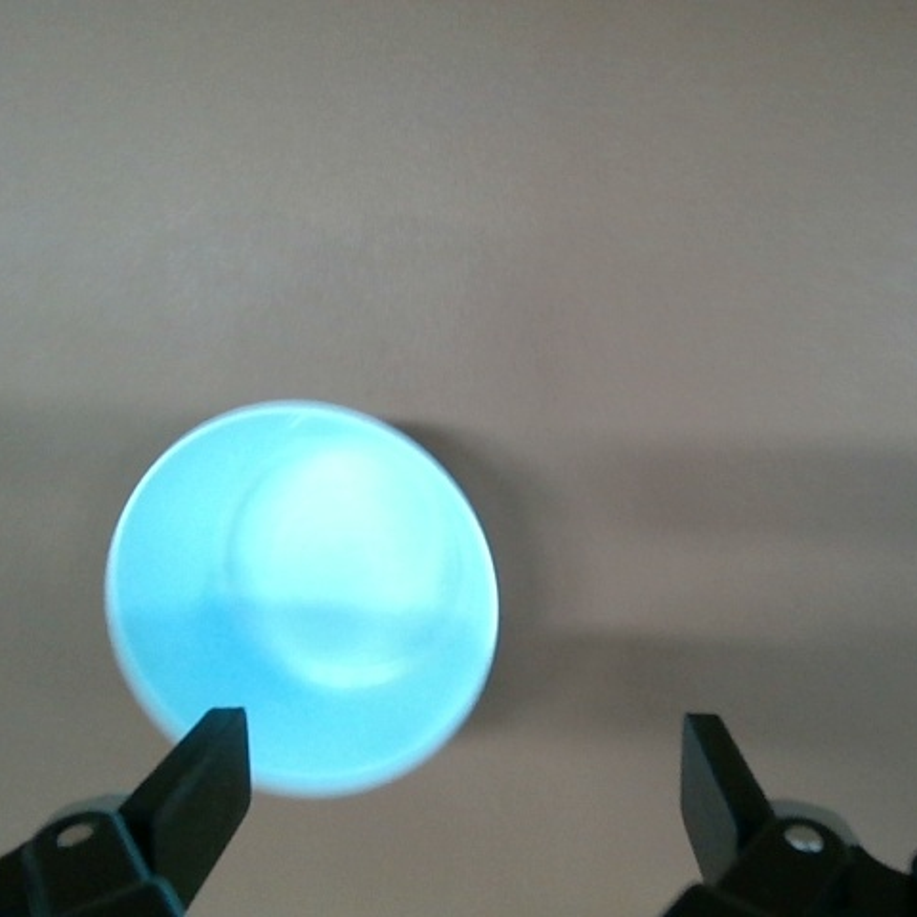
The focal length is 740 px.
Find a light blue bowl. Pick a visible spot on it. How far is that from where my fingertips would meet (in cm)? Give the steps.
Where the fingertips would meet: pixel (471, 730), depth: about 16.4 cm
Light blue bowl: pixel (300, 572), depth: about 26.0 cm
Ahead = object depth - fingertip depth = 26.0 - 16.4 = 9.6 cm
Right of the fingertips: about -6.7 cm
Down from the fingertips: about -2.1 cm
Straight-line distance = sqrt(ahead^2 + right^2 + down^2) = sqrt(9.6^2 + (-6.7)^2 + (-2.1)^2) = 11.9 cm
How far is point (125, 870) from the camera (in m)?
0.099
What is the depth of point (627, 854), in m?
0.270
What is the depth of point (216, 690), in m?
0.245
